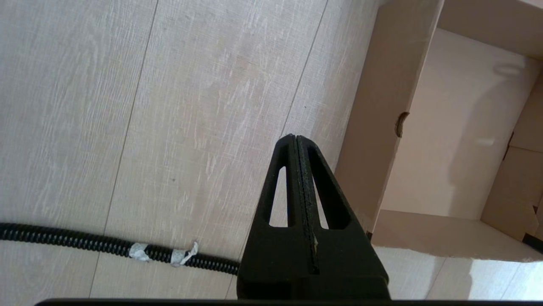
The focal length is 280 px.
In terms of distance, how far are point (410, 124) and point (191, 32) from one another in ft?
1.138

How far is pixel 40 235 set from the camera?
365 mm

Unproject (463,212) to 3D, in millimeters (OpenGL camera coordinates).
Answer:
(351, -101, -493)

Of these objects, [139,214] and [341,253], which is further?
[139,214]

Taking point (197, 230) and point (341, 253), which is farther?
point (197, 230)

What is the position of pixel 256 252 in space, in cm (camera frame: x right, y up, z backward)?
(-0.4, -2.5, -7.3)

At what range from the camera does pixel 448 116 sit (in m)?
0.438

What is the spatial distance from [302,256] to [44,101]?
0.400 m

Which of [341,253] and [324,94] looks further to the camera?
[324,94]

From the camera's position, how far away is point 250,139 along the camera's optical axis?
395 mm

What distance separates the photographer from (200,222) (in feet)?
1.359

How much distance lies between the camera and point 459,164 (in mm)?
465

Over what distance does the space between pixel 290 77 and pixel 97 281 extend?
414mm

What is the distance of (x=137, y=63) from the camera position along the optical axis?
1.124 ft

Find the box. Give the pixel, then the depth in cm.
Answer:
[376,113], 34.5 cm

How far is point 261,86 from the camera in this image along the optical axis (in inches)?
14.89

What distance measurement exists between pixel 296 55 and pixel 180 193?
0.255 m

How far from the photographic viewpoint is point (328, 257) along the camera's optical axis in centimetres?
7.1
